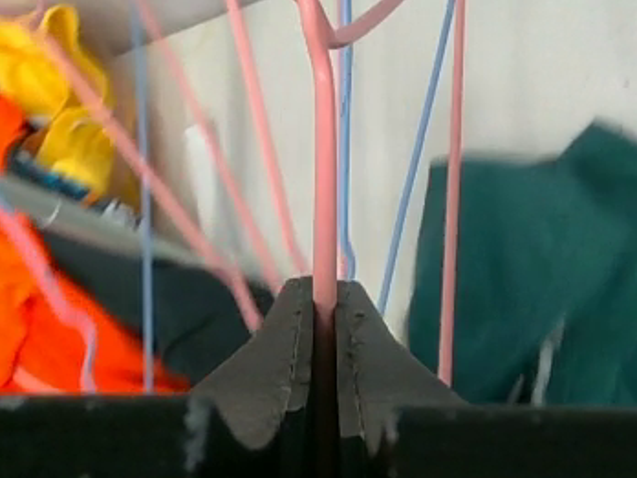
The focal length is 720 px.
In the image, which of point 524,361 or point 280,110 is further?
point 280,110

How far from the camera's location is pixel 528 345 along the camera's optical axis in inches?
20.52

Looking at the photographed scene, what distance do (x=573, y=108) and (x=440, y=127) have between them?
12.5 centimetres

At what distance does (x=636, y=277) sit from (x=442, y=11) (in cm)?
35.2

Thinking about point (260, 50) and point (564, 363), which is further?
point (260, 50)

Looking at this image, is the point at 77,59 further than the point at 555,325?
Yes

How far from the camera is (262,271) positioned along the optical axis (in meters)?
0.714

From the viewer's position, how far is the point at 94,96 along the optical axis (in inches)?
29.80

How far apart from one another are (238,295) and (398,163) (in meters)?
0.207

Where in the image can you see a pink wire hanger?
[323,125]

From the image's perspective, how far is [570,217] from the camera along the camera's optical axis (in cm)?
52.6

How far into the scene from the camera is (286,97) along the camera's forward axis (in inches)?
30.49

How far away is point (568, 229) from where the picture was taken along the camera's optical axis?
0.524 m

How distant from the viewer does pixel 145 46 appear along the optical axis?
882 millimetres

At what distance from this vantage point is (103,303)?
0.640 metres

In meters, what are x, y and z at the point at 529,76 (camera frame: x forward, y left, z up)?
(0.647, -0.203, 0.156)

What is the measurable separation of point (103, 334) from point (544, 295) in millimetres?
375

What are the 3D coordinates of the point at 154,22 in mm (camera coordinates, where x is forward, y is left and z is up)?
(873, 200, 274)
